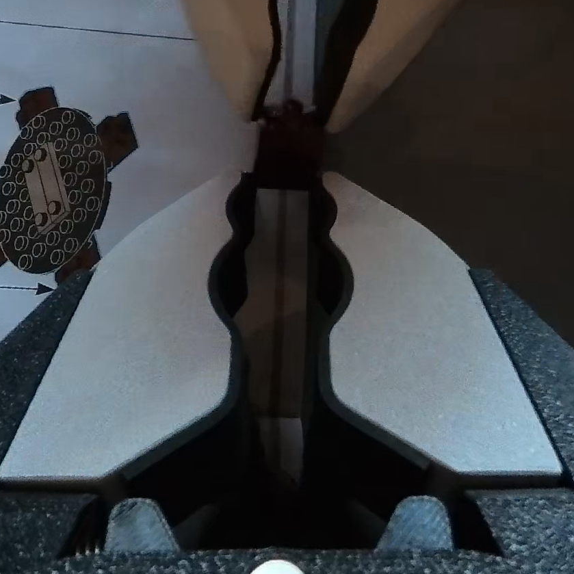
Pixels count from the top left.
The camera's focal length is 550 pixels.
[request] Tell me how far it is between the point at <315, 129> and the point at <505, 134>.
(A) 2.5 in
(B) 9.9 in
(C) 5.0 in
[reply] A
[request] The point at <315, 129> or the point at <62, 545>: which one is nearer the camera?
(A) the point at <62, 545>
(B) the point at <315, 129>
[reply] A
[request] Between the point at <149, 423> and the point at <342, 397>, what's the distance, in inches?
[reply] 1.0 in.
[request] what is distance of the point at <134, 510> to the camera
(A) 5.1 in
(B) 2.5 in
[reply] B
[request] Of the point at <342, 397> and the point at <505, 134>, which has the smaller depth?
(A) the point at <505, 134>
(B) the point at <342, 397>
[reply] B
